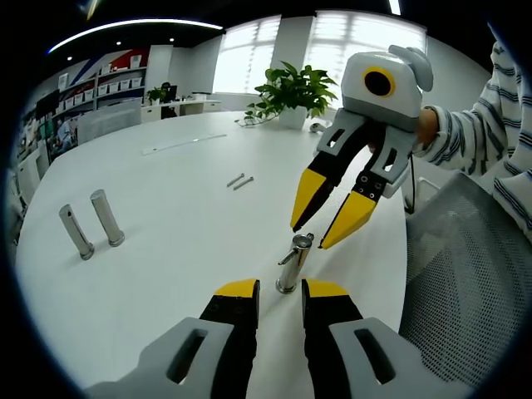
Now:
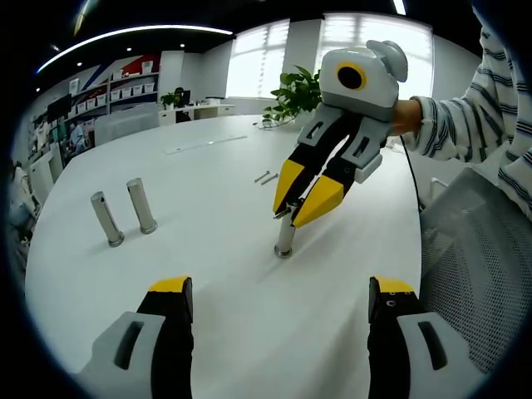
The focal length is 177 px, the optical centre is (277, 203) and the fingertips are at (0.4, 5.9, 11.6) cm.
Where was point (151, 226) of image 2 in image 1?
[118, 238]
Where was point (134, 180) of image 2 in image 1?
[97, 193]
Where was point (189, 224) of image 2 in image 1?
[155, 236]
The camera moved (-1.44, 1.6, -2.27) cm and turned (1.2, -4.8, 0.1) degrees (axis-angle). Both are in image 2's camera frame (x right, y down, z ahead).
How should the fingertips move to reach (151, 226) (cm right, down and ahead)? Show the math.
Match in image 1: (118, 238)
Lens distortion: too large to triangulate
Depth: about 17.4 cm
Right of the camera: about -15.3 cm
Down from the camera: about 2.8 cm
From the fingertips = (right, down, depth) - fingertips = (-15.3, 2.8, 17.4) - (0.4, 5.9, 11.6) = (-15.7, -3.1, 5.8) cm
Between the fingers? no
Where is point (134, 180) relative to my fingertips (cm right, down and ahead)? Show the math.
Match in image 1: (97, 193)
Lens distortion: too large to triangulate
Depth: about 14.5 cm
Right of the camera: about -15.7 cm
Down from the camera: about -2.5 cm
From the fingertips = (right, down, depth) - fingertips = (-15.7, -2.5, 14.5) - (0.4, 5.9, 11.6) = (-16.1, -8.4, 2.9) cm
Between the fingers? no
